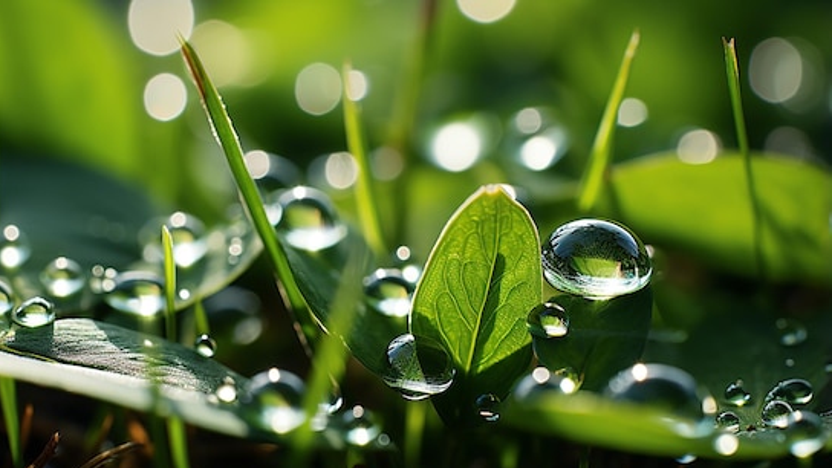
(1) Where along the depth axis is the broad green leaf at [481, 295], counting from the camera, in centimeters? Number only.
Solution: 7.8
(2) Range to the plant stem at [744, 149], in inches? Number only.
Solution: 3.4
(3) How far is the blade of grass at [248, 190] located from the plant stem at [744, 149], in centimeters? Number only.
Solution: 3.1
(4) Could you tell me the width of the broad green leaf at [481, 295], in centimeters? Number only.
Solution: 0.7
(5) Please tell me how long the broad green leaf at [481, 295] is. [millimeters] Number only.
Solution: 13
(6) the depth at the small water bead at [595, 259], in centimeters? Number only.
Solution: 8.0
